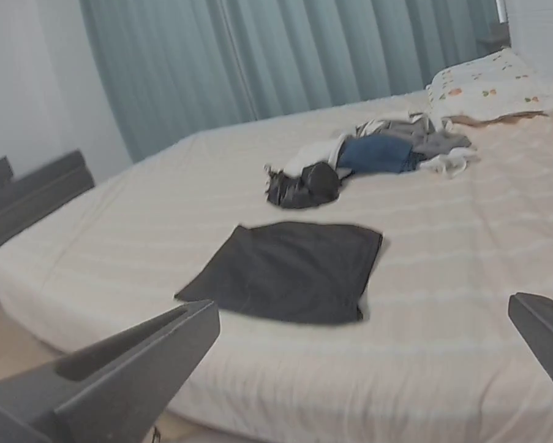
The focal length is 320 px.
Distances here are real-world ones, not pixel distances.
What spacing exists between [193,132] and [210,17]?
3.065ft

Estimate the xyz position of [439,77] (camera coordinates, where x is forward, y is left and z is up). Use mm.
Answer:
(1140, -688, 601)

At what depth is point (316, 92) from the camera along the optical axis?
1.93m

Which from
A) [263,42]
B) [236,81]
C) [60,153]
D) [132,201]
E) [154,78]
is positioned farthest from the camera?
[60,153]

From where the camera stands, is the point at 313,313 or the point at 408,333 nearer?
the point at 408,333

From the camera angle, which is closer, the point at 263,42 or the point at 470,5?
the point at 470,5

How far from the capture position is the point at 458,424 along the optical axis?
288 millimetres

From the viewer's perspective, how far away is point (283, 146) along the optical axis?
47.85 inches

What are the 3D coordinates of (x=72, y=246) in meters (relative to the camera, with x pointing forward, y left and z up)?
(0.975, 0.646, -0.103)

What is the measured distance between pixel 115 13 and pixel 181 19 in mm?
800

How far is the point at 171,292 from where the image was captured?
611 mm

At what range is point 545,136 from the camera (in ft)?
1.86

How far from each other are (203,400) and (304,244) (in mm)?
305

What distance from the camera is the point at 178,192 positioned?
112.0 centimetres

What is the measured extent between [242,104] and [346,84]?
0.80 m

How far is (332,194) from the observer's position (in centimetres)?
71.1

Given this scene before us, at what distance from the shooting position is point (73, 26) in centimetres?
243.5

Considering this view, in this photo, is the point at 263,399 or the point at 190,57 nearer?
the point at 263,399

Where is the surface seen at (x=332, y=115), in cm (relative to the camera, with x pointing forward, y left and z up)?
(143.3, -25.5, 49.4)

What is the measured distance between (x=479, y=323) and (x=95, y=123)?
329.4cm

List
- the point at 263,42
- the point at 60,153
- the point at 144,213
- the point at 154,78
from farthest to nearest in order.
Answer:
the point at 60,153 → the point at 154,78 → the point at 263,42 → the point at 144,213

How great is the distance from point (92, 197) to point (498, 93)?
167.8 cm

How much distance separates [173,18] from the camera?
2.08 m
